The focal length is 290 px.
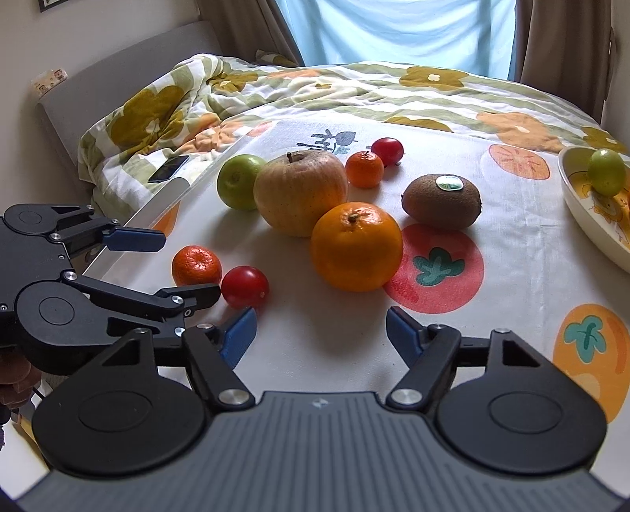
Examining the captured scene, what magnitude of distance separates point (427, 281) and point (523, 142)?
699mm

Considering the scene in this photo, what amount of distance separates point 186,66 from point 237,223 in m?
0.895

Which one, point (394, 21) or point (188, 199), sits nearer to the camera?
point (188, 199)

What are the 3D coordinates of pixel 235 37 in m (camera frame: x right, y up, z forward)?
(-0.488, 1.216, 1.370)

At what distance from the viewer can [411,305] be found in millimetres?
182

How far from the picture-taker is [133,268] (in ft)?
0.751

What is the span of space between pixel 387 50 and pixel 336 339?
158.9 cm

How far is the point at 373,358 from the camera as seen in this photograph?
0.528ft

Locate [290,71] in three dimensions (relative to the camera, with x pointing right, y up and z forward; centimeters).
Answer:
(-11.9, 74.1, 111.0)

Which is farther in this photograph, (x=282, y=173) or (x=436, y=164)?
(x=436, y=164)

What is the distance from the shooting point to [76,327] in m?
0.087

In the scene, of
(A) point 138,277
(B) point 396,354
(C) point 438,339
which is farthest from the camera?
(A) point 138,277

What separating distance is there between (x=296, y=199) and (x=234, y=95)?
39.67 inches

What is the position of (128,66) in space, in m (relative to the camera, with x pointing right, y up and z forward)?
(-0.815, 0.761, 0.891)

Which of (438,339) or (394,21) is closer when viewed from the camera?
(438,339)

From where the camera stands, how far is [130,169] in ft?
2.408

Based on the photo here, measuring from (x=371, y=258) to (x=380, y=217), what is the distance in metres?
0.027

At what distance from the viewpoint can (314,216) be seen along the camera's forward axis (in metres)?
0.203

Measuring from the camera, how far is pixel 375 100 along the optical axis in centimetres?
88.7

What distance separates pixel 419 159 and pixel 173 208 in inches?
10.30

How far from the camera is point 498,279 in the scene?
18.2 cm

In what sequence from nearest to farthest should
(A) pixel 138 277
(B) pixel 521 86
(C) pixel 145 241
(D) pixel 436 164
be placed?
1. (C) pixel 145 241
2. (A) pixel 138 277
3. (D) pixel 436 164
4. (B) pixel 521 86

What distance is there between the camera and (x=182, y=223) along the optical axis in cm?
27.3
